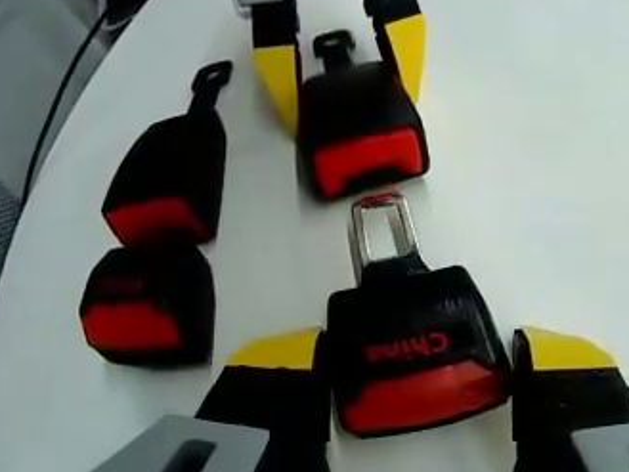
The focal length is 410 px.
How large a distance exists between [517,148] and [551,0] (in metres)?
0.19

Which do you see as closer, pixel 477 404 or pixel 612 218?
pixel 477 404

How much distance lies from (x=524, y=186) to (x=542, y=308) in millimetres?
57

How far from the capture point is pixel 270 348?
4.12 inches

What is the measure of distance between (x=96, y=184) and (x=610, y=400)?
0.26m

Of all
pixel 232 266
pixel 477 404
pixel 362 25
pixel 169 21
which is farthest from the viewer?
pixel 169 21

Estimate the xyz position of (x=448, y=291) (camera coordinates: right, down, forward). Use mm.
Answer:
(39, 18, 117)

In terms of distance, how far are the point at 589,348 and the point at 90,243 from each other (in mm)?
222

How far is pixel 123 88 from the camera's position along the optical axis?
29.6cm

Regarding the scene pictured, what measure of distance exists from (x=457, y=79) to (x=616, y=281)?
0.467 feet

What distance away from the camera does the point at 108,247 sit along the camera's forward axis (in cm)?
19.2

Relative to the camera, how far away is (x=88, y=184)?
0.23 m

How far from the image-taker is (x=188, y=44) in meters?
0.31

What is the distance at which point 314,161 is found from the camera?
0.16 m

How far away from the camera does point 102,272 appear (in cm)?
14.3

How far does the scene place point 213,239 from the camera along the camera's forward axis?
17.8 centimetres

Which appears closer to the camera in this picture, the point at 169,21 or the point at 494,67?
the point at 494,67

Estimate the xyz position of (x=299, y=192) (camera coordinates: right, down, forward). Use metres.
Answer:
(-0.007, -0.020, 0.182)

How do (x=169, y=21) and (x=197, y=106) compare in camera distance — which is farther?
(x=169, y=21)

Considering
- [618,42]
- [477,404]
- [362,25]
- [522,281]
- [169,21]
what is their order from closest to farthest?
1. [477,404]
2. [522,281]
3. [618,42]
4. [362,25]
5. [169,21]

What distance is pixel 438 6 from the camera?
0.26 meters

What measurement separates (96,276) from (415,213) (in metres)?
0.13

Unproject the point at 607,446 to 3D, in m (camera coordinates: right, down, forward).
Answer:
(0.046, 0.040, 0.049)
